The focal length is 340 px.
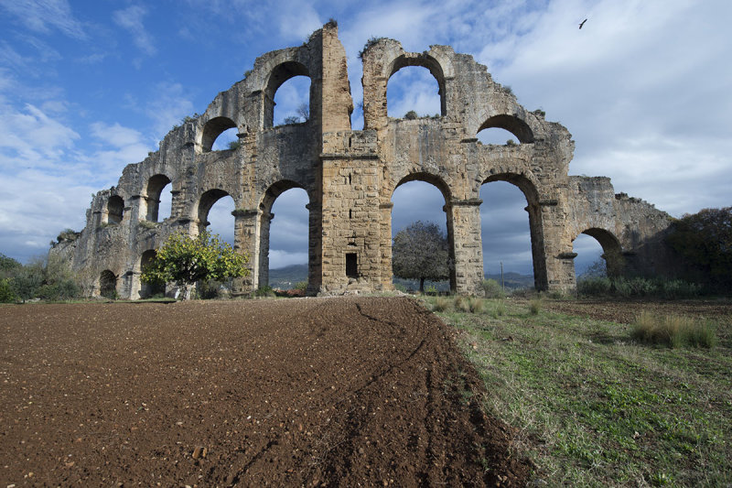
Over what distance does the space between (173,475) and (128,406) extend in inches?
51.4

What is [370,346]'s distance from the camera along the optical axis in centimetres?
483

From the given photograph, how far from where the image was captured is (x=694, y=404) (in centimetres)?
308

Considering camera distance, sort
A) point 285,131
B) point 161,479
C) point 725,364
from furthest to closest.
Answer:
1. point 285,131
2. point 725,364
3. point 161,479

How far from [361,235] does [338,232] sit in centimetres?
89

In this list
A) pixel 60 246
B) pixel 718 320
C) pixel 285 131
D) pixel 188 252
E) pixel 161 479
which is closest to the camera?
pixel 161 479

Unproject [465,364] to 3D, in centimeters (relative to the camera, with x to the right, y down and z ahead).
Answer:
(116, 141, 402)

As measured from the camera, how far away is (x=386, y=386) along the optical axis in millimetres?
3449

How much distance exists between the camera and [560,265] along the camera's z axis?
50.0 feet

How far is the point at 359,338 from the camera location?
5.21m

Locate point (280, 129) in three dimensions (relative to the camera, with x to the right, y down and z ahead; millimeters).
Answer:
(-3897, -5210, 15648)

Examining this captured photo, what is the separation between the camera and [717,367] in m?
4.07

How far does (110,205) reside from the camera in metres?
20.8

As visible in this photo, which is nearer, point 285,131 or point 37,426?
point 37,426

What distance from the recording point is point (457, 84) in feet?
51.2

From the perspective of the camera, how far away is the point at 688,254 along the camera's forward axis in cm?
1672

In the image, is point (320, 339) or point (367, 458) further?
point (320, 339)

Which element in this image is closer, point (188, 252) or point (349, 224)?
point (188, 252)

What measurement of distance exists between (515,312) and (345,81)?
425 inches

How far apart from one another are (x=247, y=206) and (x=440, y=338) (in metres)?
12.5

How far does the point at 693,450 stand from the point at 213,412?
12.1 ft

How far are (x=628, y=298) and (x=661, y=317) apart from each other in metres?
7.56

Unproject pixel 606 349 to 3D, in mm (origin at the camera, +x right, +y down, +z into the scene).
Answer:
(3490, 1529, 4992)
